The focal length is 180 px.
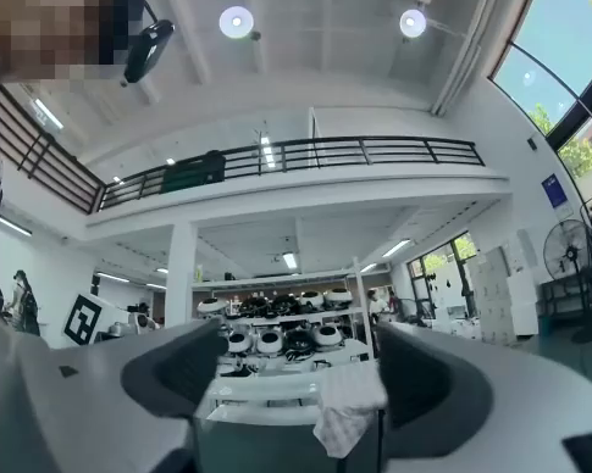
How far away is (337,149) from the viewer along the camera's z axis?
2.99 m

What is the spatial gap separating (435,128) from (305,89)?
3.19m

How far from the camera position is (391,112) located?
141.83 inches

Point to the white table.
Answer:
(271, 396)

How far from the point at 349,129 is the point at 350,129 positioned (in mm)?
26

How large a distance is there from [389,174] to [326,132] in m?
1.79

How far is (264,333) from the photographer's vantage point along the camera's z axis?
206.2 centimetres

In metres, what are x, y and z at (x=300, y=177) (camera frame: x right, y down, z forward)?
(0.065, -0.780, 2.370)

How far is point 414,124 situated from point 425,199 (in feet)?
7.95

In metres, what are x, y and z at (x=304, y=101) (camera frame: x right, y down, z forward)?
(0.195, -3.014, 3.600)

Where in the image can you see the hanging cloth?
(350, 415)

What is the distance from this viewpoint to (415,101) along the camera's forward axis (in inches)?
138.06

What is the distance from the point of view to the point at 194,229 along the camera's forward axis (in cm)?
250.9

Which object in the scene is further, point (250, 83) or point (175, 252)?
point (250, 83)

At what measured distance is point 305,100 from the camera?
142.03 inches

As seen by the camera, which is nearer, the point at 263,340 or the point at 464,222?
the point at 263,340

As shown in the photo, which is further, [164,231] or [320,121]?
[320,121]

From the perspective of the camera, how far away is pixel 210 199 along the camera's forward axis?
2.43m

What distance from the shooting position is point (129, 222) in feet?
7.96
